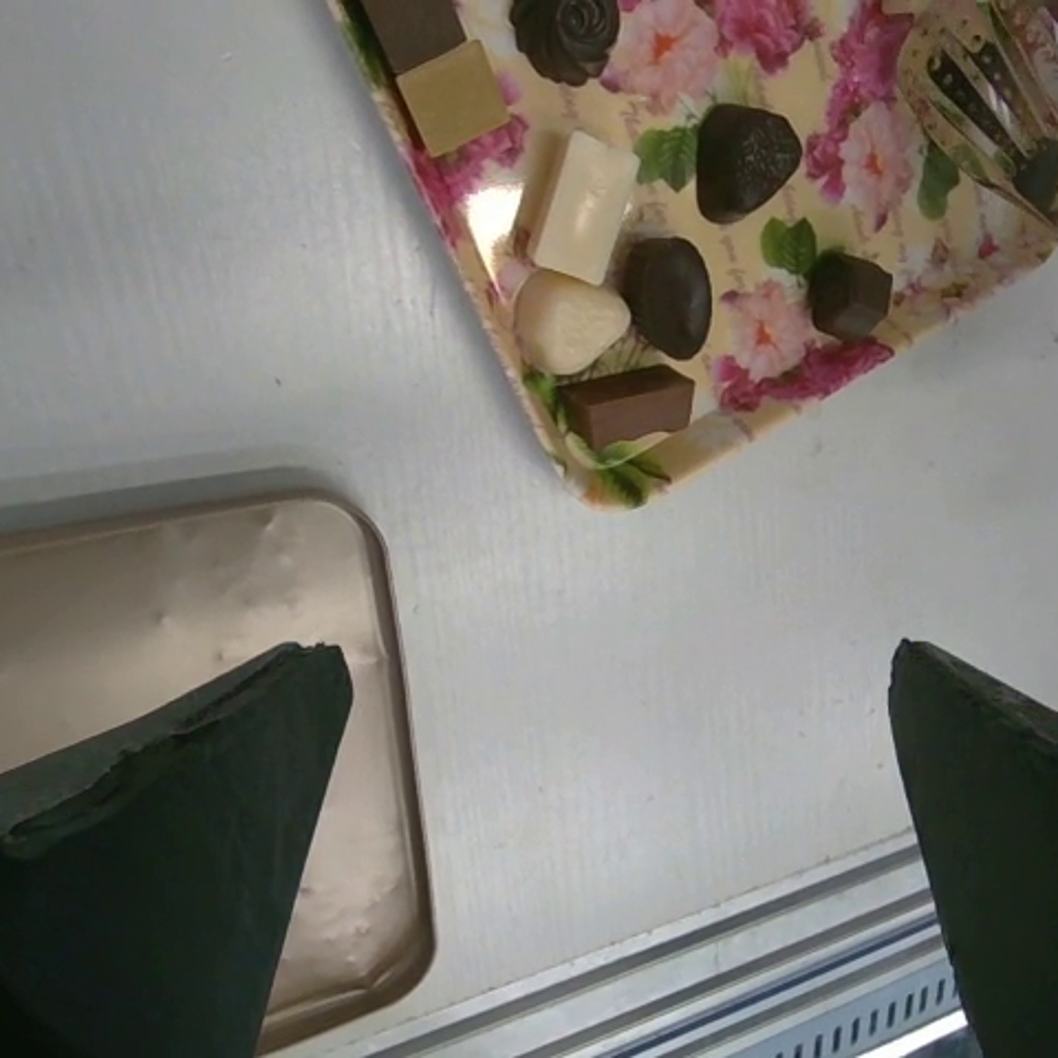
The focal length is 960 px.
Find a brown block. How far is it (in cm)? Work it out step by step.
Pixel: (631, 406)
Edges: (566, 419), (693, 392)
Apparent size = sqrt((693 - 566)**2 + (419 - 392)**2) = 130 px
Physical size ~ 3.9 cm
Depth = focal length * physical size / apparent size = 960 * 3.9 / 130 = 28.8 cm
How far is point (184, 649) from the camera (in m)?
0.268
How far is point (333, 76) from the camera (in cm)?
24.2
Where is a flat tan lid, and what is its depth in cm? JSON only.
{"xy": [5, 664], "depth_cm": 25.0}
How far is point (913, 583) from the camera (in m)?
0.383
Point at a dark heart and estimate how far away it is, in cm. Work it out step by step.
Pixel: (746, 162)
Edges: (749, 106), (749, 214)
Apparent size = 214 - 106 = 108 px
Physical size ~ 3.0 cm
Depth = focal length * physical size / apparent size = 960 * 3.0 / 108 = 26.7 cm
